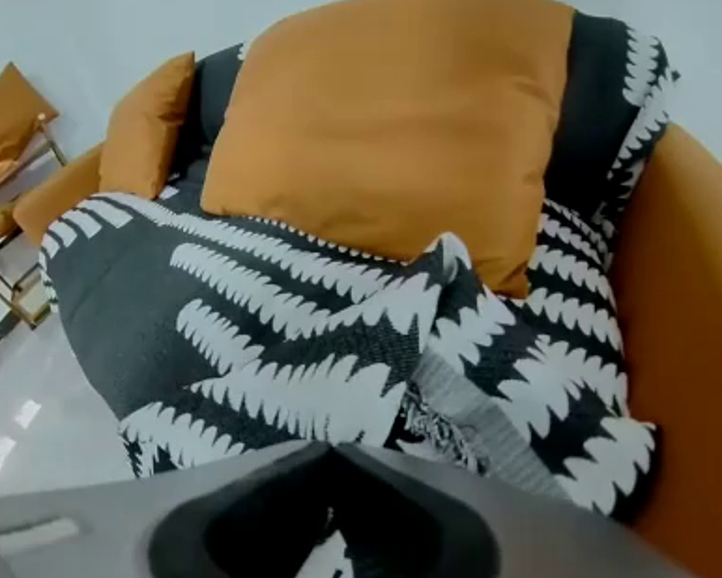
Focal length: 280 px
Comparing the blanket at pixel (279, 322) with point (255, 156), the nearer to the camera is the blanket at pixel (279, 322).
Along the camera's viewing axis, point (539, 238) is 30.6 cm out.
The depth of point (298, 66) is 33.0 cm.
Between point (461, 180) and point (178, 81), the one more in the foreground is point (461, 180).
